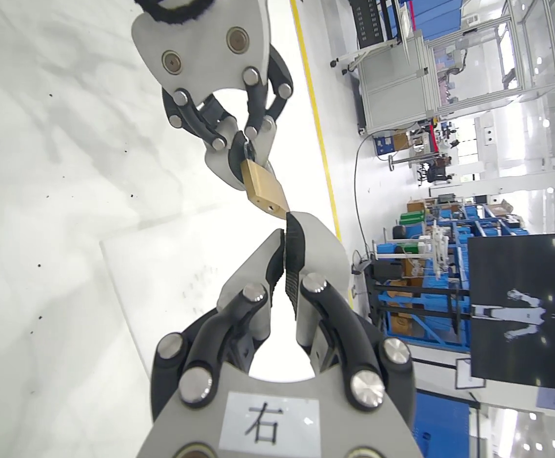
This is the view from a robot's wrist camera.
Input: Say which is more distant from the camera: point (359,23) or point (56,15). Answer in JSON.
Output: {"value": "point (359,23)"}
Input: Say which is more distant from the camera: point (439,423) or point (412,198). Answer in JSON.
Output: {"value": "point (412,198)"}
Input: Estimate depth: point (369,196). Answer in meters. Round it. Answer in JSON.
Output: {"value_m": 3.2}
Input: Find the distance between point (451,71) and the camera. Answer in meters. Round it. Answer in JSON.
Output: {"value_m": 2.5}
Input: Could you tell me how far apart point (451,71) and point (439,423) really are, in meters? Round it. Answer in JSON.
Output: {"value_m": 4.1}
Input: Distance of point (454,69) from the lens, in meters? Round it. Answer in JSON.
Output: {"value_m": 2.5}
